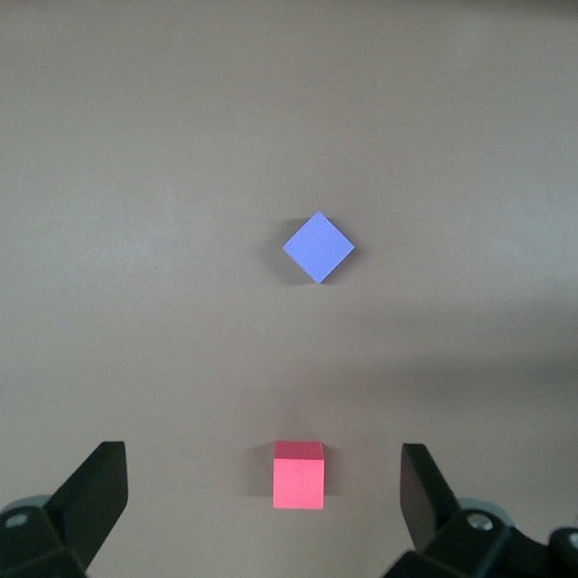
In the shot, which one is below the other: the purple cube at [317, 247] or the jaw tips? the jaw tips
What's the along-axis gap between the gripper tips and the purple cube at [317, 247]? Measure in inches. roughly 15.3 in
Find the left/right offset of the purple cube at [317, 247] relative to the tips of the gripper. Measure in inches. right 1.5 in
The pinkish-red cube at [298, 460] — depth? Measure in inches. roughly 21.8 in
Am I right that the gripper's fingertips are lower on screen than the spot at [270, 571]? no
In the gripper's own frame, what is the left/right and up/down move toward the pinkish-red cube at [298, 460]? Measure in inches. right 0.6 in, down 6.7 in
